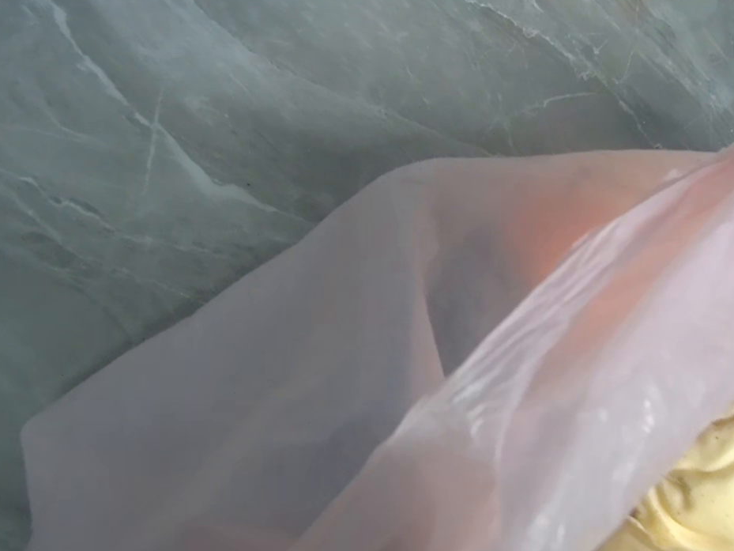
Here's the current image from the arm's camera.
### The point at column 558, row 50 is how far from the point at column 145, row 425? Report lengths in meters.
0.250m.

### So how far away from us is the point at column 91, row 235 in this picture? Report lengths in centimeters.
17.3cm.

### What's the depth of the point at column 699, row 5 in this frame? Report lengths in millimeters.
345mm.

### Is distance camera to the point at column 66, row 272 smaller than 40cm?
Yes.

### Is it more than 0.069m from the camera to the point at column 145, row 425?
Yes.

